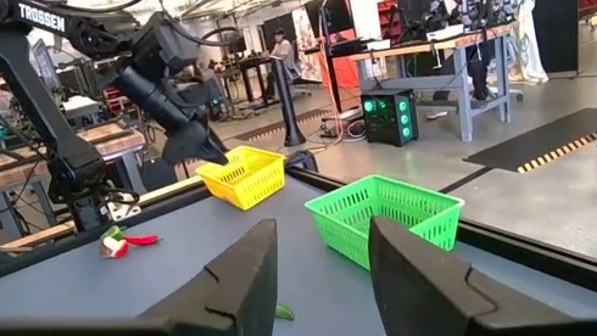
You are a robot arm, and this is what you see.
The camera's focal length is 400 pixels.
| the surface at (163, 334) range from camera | 3.5 cm |
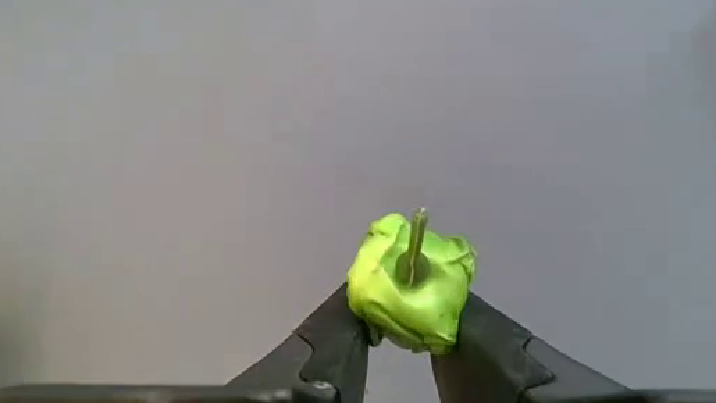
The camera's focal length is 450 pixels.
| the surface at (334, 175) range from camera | 17.9 cm |
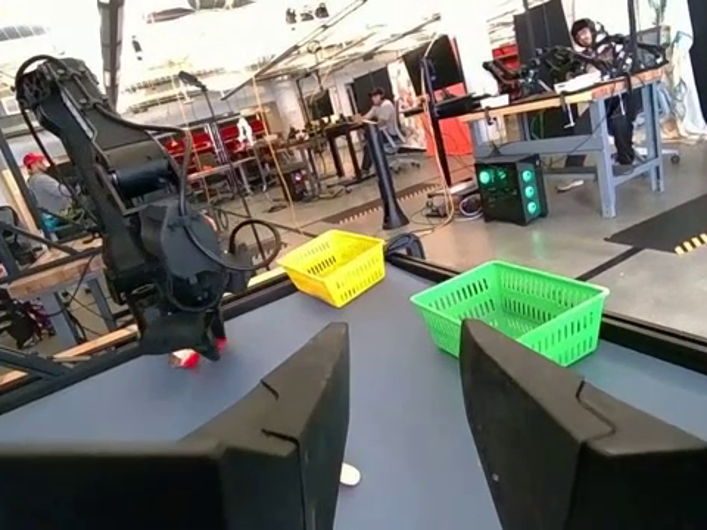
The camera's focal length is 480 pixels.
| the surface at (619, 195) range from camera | 338.1 cm |
